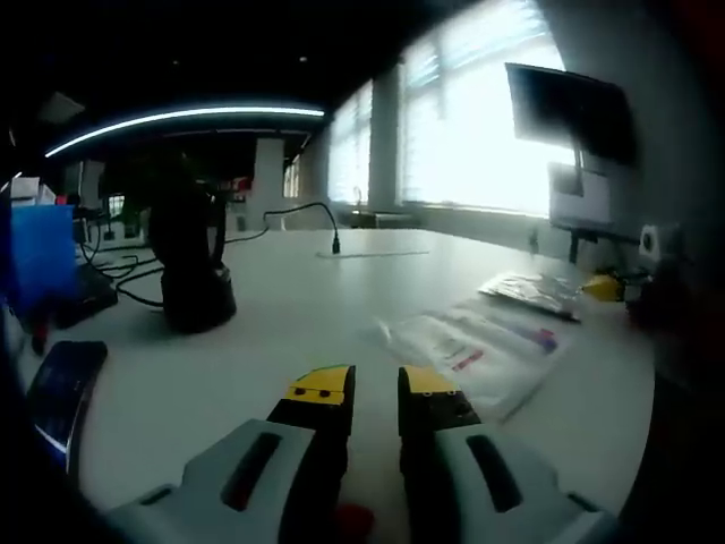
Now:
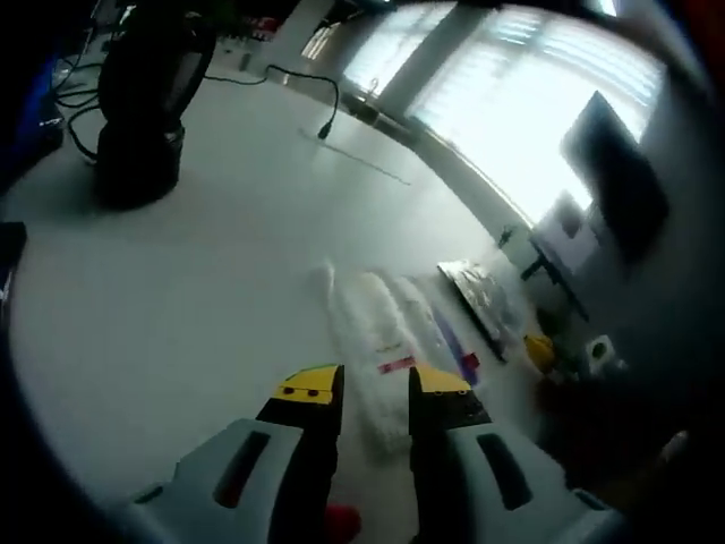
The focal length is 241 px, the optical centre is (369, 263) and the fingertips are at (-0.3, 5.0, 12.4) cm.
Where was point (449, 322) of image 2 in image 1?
[506, 319]
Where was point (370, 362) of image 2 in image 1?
[441, 366]
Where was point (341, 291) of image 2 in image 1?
[397, 334]
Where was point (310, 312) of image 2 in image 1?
[374, 354]
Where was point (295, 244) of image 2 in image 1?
[347, 320]
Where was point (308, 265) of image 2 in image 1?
[362, 329]
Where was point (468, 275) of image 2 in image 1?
[508, 282]
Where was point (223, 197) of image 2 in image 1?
[278, 311]
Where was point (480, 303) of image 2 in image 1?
[531, 294]
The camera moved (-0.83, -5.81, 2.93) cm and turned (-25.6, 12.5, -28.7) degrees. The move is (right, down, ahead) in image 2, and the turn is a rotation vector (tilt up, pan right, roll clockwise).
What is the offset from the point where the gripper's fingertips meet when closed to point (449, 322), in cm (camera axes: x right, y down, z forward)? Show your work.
Same point in image 1: (506, 319)
Lens distortion: too large to triangulate
Depth ≈ 24.3 cm
Right of the camera ≈ 8.6 cm
Down from the camera ≈ 6.4 cm
From the fingertips = (right, down, depth) - fingertips = (8.6, 6.4, 24.3) - (-0.3, 5.0, 12.4) = (8.9, 1.4, 11.9) cm
Would closing now pinch that exact spot? no
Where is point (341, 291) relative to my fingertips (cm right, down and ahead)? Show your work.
Same point in image 1: (397, 334)
Lens distortion: small
With the camera's turn undone = (397, 334) rotated by (25.6, -12.5, 28.7) degrees = (335, 220)
Disparity in y = 220 - 291 = -71 px
Pixels from centre = 220 - 263 = -43 px
Depth = (focal length · move down - pixels from centre · move ahead) / disparity = (241 · (-5.81) - (-43) · 2.93) / (-71) = (-1400.21 - (-125.99)) / (-71) = -1274.22 / (-71) = 17.9 cm
Right of the camera = (x - centre x) · depth / focal length = (341 - 369) · 17.9 / 241 = -2.1 cm
Down from the camera = (y - centre y) · depth / focal length = (291 - 263) · 17.9 / 241 = 2.1 cm
From the fingertips = (right, down, depth) - fingertips = (-2.1, 2.1, 17.9) - (-0.3, 5.0, 12.4) = (-1.8, -2.9, 5.5) cm
Would closing now pinch that exact spot? no
